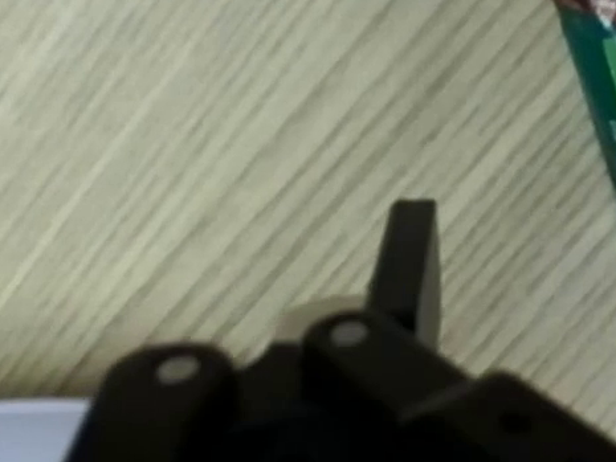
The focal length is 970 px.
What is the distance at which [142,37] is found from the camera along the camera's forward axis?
19.8 cm

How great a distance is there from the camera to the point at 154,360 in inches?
4.57

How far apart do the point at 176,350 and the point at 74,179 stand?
0.100m

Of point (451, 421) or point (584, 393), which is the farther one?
point (584, 393)

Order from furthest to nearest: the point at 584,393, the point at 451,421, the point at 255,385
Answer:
the point at 584,393, the point at 255,385, the point at 451,421

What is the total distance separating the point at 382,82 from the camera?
0.619ft

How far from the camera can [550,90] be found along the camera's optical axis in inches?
7.10

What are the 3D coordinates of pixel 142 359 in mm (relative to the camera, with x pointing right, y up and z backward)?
(-18, -14, -117)

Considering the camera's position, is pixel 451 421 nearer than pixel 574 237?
Yes

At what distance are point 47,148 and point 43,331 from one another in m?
0.039

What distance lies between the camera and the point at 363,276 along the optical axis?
0.201 metres

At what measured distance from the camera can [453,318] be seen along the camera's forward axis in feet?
0.653

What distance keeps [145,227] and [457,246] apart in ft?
0.209

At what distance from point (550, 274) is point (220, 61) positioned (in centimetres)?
7.8

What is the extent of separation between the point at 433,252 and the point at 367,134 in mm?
49

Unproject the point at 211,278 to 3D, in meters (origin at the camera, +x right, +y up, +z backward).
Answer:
(-0.019, -0.009, -0.209)

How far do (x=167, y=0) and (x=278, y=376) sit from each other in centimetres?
9.8

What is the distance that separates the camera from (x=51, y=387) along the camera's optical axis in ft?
0.738

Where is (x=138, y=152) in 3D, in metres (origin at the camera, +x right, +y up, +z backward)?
(-0.033, 0.016, -0.205)

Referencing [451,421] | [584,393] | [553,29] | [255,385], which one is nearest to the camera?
[451,421]

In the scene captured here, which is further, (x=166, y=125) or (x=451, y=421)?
(x=166, y=125)

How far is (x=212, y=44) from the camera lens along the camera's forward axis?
0.195 m

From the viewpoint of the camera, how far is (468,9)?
180 mm
